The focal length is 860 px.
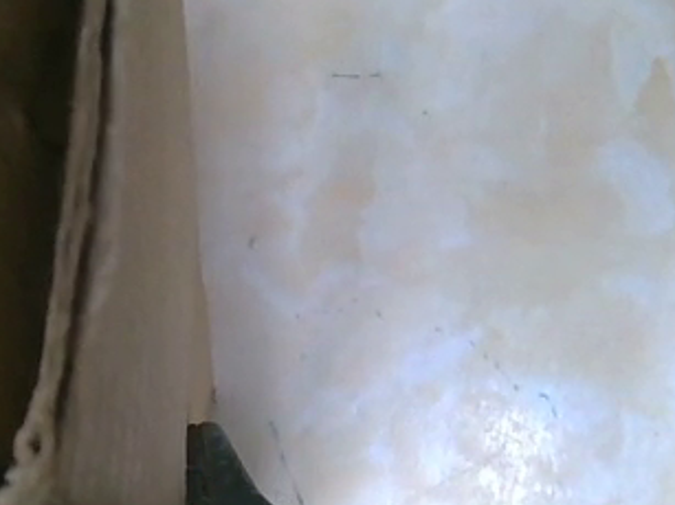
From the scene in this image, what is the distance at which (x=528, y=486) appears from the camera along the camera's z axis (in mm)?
217

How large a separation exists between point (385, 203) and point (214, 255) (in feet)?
0.148

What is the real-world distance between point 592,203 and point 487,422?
0.060m

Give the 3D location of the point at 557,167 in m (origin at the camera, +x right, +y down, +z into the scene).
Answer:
(0.053, -0.020, 0.225)

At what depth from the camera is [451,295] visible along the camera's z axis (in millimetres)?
221

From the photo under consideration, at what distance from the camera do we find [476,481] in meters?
0.217

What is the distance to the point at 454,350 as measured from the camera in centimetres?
22.0

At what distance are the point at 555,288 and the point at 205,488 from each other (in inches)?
5.36

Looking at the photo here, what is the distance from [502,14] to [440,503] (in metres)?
0.123

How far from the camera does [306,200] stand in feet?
0.730

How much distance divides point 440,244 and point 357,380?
0.130ft

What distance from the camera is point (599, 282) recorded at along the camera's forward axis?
22.3 cm

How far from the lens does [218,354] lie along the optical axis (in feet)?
0.714

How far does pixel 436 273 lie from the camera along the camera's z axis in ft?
0.728

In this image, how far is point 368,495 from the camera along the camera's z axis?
21.6cm

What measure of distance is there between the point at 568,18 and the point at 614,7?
11 millimetres

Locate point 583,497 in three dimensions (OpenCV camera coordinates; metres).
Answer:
(0.059, 0.060, 0.218)

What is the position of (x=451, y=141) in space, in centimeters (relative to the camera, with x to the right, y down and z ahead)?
(2.7, -2.7, 22.5)
